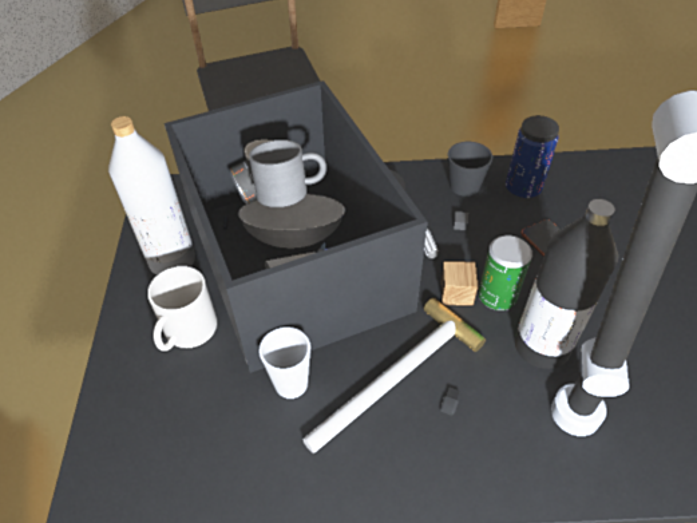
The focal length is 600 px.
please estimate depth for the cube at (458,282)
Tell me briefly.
About 1.000 m.

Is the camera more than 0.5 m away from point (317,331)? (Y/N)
Y

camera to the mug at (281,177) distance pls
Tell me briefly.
Roughly 0.937 m from the viewpoint.

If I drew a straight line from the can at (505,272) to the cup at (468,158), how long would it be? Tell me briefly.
Around 0.353 m.

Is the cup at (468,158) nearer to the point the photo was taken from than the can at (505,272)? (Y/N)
N

